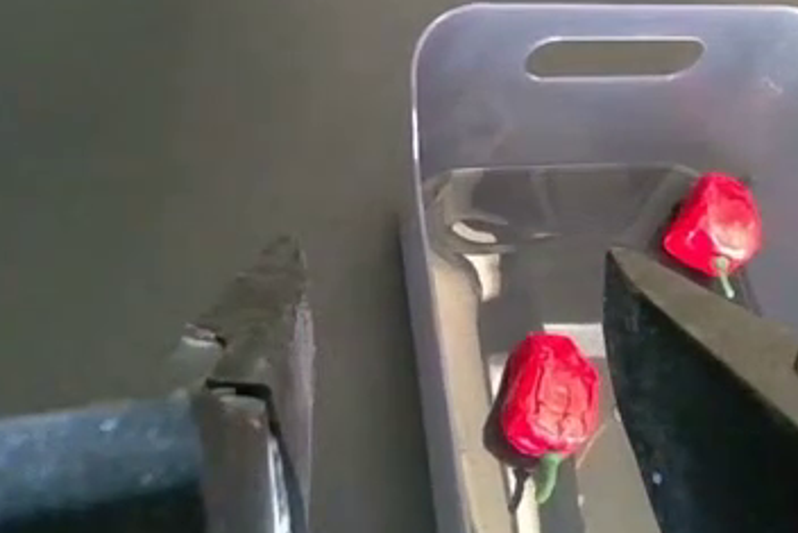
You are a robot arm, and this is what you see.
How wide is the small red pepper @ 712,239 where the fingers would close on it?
0.029 m
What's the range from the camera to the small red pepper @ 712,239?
0.246 m
